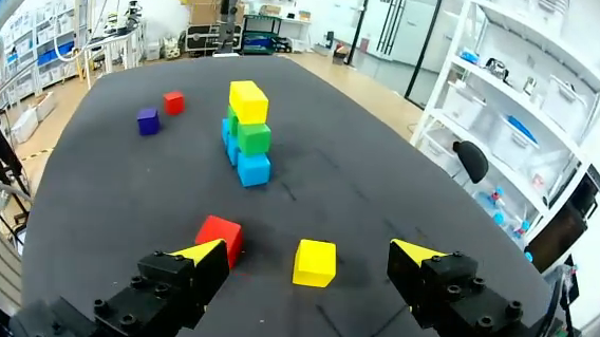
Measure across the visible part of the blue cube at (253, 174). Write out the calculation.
Actual span ≈ 3.4 cm
Endpoints: (253, 155), (253, 185)
Apparent span = 185 - 155 = 30 px
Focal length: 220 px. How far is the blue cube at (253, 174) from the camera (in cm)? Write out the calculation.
Depth = focal length * actual span / apparent span = 220 * 3.4 / 30 = 24.9 cm
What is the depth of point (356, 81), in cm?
339.7
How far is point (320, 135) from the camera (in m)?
0.37
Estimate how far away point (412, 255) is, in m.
0.08
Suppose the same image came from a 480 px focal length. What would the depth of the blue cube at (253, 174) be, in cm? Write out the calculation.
Depth = focal length * actual span / apparent span = 480 * 3.4 / 30 = 54.4 cm
